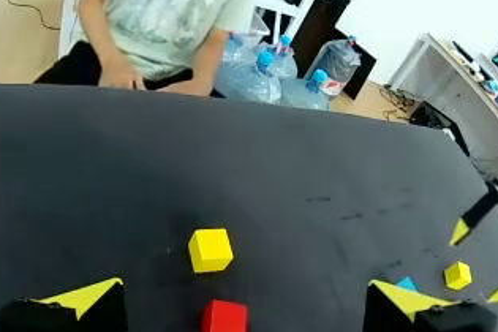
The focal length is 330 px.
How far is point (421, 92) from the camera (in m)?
3.09
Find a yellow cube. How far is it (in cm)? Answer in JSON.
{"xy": [209, 247], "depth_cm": 28.5}
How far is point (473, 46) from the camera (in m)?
2.69
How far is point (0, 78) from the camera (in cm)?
130.9
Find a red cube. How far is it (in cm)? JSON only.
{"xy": [223, 326], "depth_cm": 24.2}
